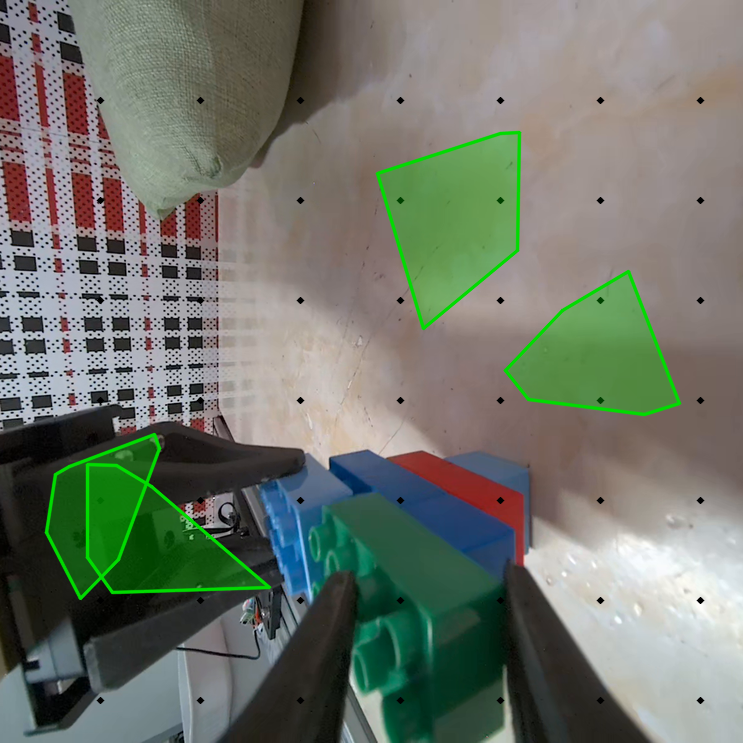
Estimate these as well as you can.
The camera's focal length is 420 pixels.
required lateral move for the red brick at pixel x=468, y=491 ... Right.
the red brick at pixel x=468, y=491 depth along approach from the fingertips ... 5 cm.
